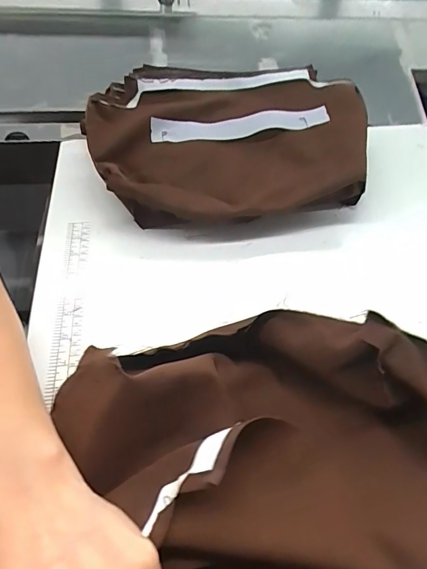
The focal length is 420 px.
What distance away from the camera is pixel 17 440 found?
211 mm

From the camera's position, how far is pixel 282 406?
29.0 centimetres

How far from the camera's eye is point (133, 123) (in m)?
0.493

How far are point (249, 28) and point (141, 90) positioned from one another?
18.81 inches

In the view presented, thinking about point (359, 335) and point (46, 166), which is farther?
point (46, 166)

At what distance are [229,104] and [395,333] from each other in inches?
14.09

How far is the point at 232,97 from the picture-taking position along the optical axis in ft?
1.722

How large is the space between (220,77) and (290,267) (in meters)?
0.272

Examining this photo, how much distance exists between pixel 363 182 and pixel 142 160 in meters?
0.249

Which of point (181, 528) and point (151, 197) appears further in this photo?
point (151, 197)

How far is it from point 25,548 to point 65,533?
0.016 meters

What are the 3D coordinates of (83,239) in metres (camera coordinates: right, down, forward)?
(-0.132, -0.046, 0.427)

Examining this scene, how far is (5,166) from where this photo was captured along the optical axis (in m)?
0.608

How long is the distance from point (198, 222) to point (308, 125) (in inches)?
7.57

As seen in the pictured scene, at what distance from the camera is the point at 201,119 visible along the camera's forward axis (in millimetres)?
501

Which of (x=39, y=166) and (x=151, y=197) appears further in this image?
(x=39, y=166)

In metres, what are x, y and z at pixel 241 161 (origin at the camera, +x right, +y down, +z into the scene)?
(0.031, -0.139, 0.473)

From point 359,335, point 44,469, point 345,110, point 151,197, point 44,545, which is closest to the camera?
point 44,545

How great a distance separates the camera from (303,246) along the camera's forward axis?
435 millimetres

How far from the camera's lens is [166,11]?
861 mm

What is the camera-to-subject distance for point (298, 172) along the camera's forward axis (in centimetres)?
44.3

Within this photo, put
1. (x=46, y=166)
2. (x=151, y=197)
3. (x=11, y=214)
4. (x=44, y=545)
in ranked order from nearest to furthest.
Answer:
1. (x=44, y=545)
2. (x=151, y=197)
3. (x=46, y=166)
4. (x=11, y=214)

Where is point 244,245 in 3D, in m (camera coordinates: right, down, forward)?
(0.031, -0.040, 0.426)
